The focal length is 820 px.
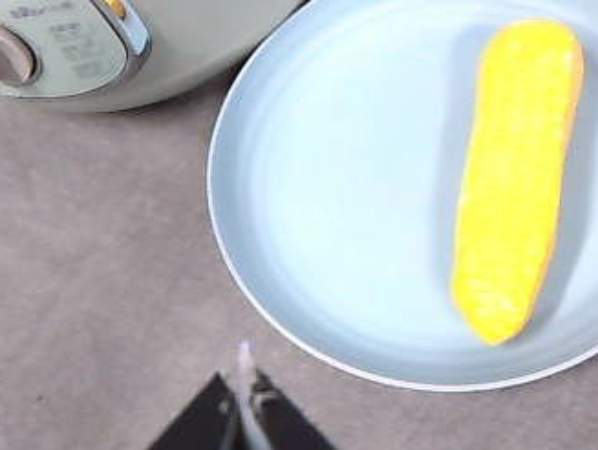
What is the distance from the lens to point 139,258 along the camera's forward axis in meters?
0.378

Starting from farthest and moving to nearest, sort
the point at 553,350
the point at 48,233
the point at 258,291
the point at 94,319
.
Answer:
the point at 48,233 → the point at 94,319 → the point at 258,291 → the point at 553,350

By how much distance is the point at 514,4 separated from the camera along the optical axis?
0.378 metres

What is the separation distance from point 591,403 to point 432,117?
137 millimetres

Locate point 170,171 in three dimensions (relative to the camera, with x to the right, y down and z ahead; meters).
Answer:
(-0.062, -0.026, 0.394)

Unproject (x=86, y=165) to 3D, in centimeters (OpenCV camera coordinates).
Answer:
(-10.6, -3.0, 40.5)

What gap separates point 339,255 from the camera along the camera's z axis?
354 millimetres

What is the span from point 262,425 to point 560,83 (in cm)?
25.7

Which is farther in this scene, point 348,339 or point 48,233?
point 48,233

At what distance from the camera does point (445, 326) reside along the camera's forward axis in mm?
333

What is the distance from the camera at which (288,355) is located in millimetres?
345

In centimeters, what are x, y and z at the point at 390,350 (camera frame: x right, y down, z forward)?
(3.6, 5.0, 33.0)

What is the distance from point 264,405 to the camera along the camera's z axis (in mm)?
115

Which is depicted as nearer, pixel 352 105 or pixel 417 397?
pixel 417 397

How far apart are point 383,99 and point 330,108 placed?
24 mm

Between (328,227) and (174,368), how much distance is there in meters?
0.090

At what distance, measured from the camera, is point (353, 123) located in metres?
0.379

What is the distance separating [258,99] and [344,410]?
0.146 meters

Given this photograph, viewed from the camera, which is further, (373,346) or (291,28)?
(291,28)

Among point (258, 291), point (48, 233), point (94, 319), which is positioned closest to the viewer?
point (258, 291)

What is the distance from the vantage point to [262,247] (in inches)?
14.05

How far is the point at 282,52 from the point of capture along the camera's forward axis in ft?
1.261

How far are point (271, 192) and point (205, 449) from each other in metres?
0.275
